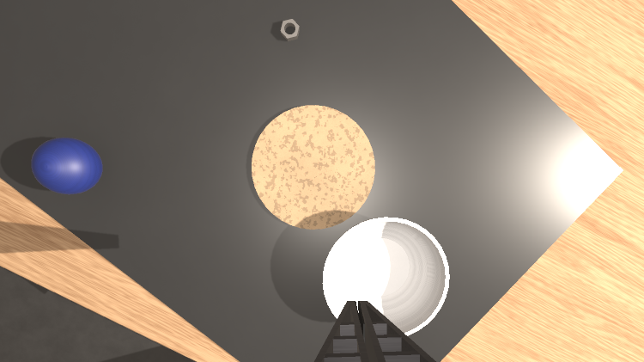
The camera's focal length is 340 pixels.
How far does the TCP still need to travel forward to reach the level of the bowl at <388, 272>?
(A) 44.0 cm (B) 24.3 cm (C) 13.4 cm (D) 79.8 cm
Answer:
C
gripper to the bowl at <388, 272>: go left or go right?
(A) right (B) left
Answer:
A
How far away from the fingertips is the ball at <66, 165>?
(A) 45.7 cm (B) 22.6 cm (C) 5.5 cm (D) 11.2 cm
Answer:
B
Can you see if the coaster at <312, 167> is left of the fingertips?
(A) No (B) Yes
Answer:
B
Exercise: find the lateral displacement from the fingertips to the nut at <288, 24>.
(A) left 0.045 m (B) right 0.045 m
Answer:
A
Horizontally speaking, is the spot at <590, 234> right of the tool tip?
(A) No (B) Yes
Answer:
B
